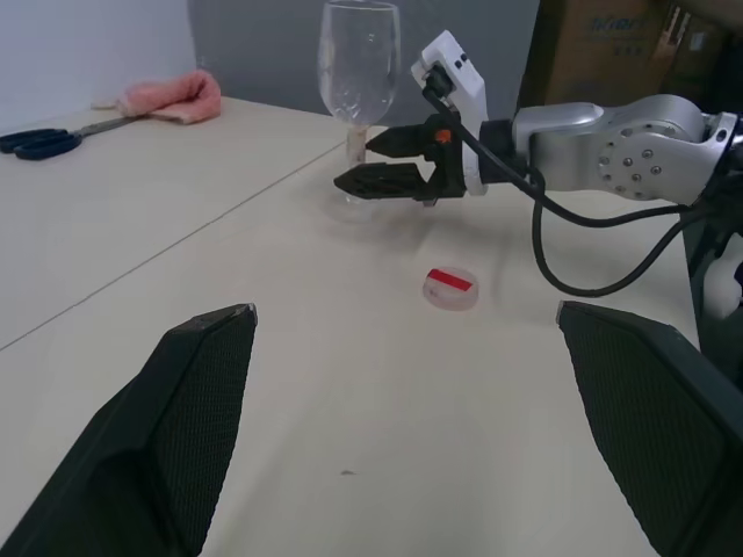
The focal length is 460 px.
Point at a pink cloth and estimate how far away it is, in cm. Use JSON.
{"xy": [189, 99], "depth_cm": 64.6}
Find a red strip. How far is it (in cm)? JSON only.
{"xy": [453, 281], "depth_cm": 34.3}
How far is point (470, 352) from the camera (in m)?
0.29
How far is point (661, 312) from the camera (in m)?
0.32
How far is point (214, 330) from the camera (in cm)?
8.1
